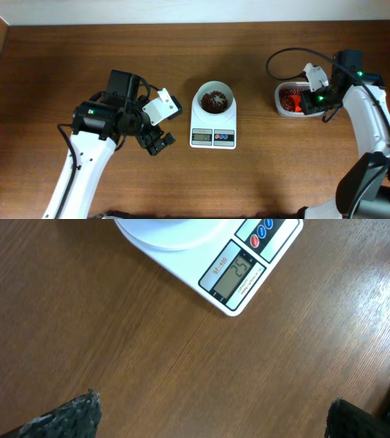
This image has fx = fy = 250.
How far must I push the gripper forward so the fingertips line up with the scale at (239, 267)? No need to be exact. -> 22 centimetres
